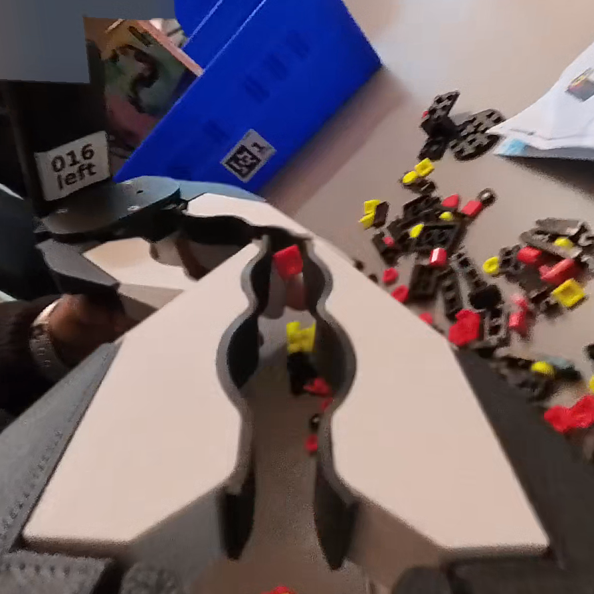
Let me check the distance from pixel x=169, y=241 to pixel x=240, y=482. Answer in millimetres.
about 222 mm

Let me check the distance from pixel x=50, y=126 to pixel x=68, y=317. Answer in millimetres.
about 106 mm

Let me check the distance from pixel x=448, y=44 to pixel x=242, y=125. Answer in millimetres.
about 166 mm

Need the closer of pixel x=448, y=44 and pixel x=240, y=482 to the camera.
pixel x=240, y=482

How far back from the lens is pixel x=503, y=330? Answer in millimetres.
about 206 mm

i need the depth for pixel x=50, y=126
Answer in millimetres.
about 252 mm

